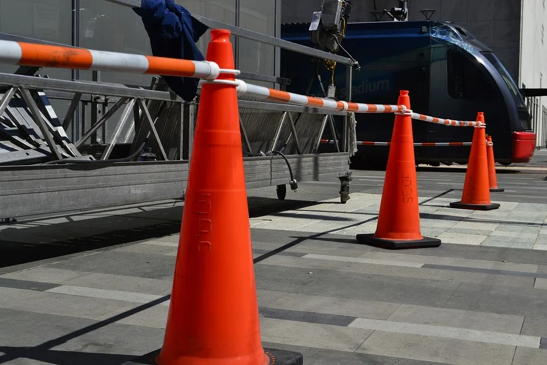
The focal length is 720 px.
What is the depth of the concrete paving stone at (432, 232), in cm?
803.1
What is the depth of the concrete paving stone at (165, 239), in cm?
720.3
